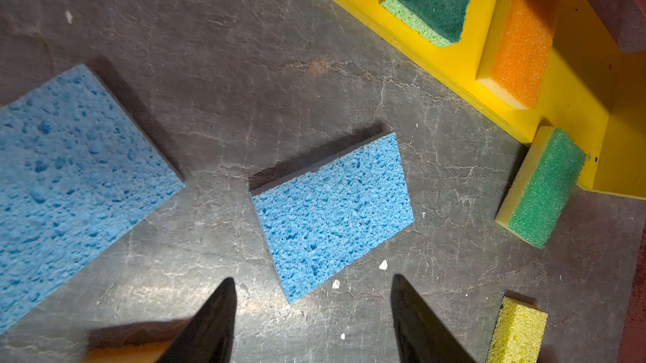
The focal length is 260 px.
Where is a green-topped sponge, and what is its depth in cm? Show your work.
Position in the image: (538, 194)
Opposite edges: (518, 236), (567, 135)
Size in pixels = √((567 − 518)² + (236 − 135)²) = 112 px
True size ≈ 11.8 cm
Distance = focal length × true size ÷ size in pixels = 260 × 11.8 ÷ 112 = 27.4 cm
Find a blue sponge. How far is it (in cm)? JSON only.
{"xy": [61, 172], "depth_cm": 12.2}
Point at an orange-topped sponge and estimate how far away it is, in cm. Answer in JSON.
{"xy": [523, 25], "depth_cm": 24.0}
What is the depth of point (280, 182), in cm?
16.8
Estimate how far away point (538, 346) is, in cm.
31.1
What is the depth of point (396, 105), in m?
0.223
